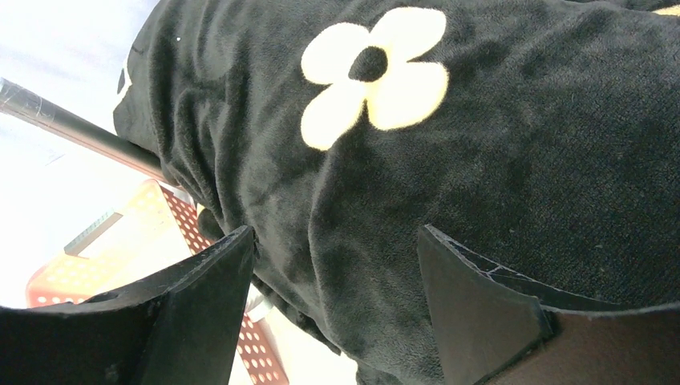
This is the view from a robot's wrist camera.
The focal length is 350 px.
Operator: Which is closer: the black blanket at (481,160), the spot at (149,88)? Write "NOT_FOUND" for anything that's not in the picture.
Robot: black blanket at (481,160)
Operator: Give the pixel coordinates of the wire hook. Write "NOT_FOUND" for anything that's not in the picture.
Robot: NOT_FOUND
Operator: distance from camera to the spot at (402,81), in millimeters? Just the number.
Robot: 195
